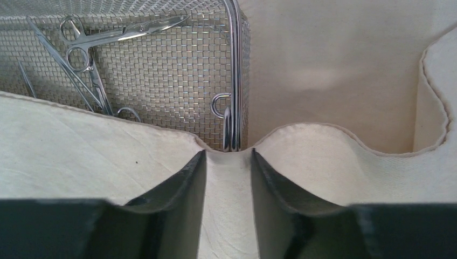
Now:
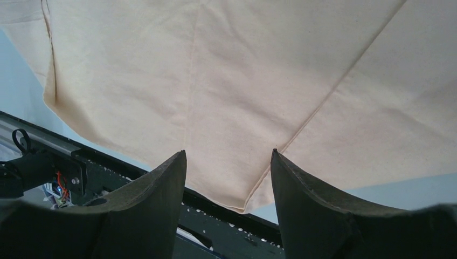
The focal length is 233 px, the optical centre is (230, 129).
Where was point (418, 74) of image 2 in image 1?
out of view
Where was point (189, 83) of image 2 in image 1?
out of view
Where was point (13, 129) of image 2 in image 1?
out of view
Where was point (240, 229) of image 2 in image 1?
out of view
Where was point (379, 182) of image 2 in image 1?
out of view
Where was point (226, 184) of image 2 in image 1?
out of view
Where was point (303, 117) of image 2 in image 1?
out of view
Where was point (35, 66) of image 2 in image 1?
out of view
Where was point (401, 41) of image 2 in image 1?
out of view
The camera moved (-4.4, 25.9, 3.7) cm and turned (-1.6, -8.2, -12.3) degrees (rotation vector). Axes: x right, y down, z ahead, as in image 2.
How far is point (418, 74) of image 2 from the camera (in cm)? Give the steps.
In image 1: out of view, so can't triangulate
Estimated depth ≈ 19.4 cm
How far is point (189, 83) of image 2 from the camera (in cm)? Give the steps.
In image 1: out of view, so can't triangulate
Estimated depth ≈ 29.2 cm
